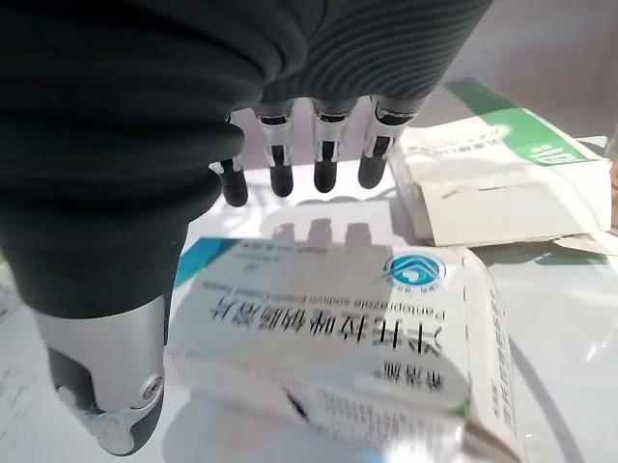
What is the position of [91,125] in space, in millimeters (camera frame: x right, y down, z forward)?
(-24, -12, 34)

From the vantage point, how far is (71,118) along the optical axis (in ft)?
0.108

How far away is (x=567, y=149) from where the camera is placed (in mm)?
154

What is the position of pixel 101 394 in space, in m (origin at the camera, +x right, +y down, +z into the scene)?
(-0.038, 0.030, 0.056)

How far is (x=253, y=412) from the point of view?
11.6cm

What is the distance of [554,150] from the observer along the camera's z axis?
15.7cm

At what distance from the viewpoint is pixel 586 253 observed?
13.2cm

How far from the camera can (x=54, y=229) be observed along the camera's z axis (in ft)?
0.120

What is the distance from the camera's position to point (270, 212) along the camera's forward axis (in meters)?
0.211

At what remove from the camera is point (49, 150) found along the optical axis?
33mm

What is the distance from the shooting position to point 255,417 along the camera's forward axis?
115mm

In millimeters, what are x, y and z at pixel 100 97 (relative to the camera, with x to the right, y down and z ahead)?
(-23, -15, 33)
